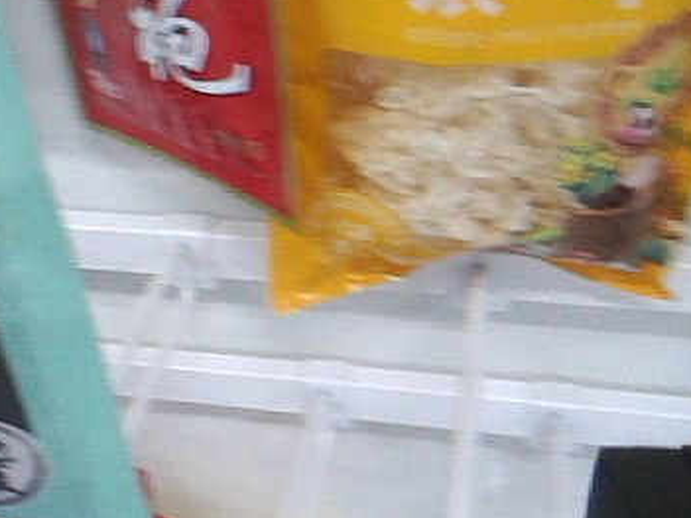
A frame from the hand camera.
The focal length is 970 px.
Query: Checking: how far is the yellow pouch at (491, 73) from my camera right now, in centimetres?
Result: around 35.4 centimetres
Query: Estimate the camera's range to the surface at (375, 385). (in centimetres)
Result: around 53.1 centimetres
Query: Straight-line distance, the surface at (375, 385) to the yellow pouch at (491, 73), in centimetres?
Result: around 22.6 centimetres
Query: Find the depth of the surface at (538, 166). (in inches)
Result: around 15.0 inches
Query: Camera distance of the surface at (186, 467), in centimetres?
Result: around 63.8 centimetres
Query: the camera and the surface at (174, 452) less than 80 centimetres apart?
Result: yes
